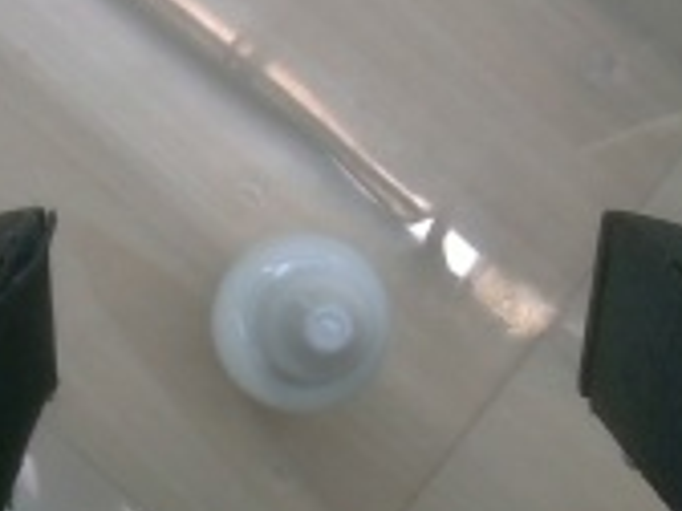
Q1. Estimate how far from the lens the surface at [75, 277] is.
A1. 19.8 cm.

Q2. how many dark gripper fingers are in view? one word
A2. Two

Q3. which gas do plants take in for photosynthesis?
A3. Plants take in carbon dioxide for photosynthesis.

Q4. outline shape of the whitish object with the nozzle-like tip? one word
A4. Round

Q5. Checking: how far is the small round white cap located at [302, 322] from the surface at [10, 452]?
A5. 12.0 cm.

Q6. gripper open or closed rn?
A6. The gripper is open.

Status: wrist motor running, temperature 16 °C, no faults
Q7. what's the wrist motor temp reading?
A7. The wrist motor temperature is 16 °C.

